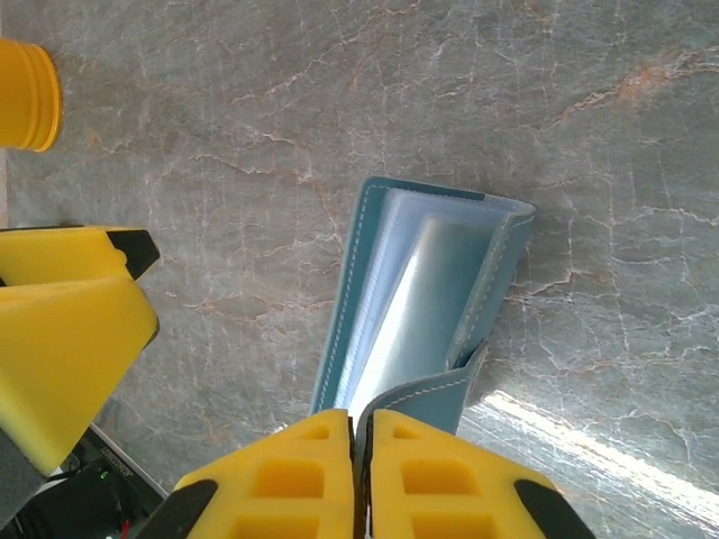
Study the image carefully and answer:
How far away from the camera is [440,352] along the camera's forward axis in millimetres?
198

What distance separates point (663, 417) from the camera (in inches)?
6.48

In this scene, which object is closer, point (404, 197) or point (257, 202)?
point (404, 197)

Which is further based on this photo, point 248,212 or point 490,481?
point 248,212

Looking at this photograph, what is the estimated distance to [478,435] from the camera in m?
0.207

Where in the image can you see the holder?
(433, 394)

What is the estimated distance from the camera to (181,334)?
0.324m

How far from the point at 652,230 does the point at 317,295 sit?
16.2cm

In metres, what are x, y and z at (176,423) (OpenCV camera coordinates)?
(-0.148, 0.125, 0.345)

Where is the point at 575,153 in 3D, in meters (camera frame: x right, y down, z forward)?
(0.082, -0.044, 0.169)

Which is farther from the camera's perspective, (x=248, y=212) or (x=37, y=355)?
(x=248, y=212)

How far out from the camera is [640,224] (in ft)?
0.526

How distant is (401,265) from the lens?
0.211m

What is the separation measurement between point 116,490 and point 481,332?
15.06 inches

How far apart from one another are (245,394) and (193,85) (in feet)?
0.673

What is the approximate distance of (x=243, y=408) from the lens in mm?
298

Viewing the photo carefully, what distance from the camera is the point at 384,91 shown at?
20.9 centimetres

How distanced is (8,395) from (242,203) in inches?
7.91
